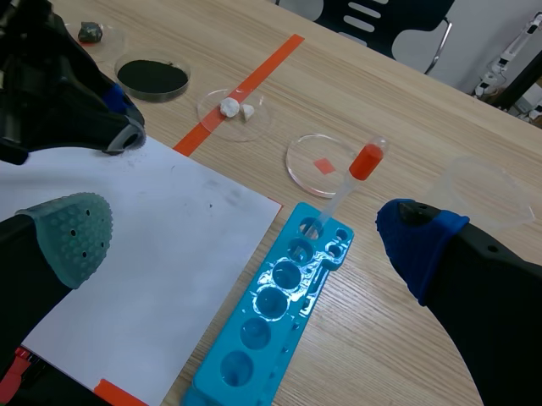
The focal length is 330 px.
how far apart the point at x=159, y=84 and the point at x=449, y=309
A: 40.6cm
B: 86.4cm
A
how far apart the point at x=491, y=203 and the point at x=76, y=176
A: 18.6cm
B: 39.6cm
B
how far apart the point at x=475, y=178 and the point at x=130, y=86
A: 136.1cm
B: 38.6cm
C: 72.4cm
B
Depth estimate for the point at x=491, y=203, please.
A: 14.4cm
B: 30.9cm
B
